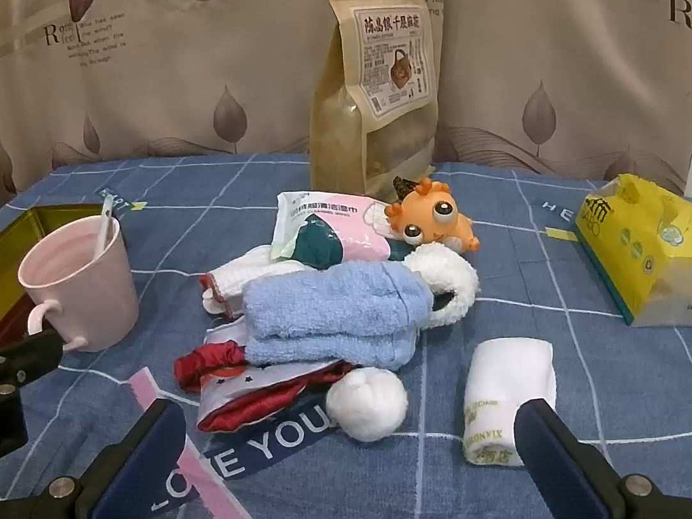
Q: If the wipes packet near x=327, y=232 is nudged a bit to the right in the camera view, does the horizontal gap between it and the orange toy shrink?
A: yes
Q: Horizontally in the camera view, the space between the wipes packet near x=327, y=232 and the orange toy lies on which side of the wipes packet near x=327, y=232, right or left?
A: right
